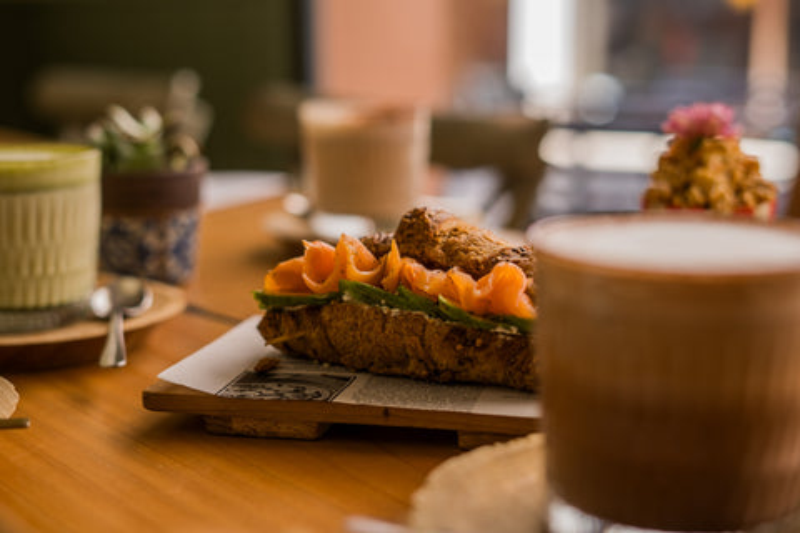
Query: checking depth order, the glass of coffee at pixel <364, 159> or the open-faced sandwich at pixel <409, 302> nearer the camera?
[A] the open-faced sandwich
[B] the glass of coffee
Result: [A] the open-faced sandwich
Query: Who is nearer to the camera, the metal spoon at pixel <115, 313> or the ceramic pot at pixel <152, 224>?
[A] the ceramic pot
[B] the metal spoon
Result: [B] the metal spoon
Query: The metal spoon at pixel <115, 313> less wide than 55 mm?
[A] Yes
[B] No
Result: [A] Yes
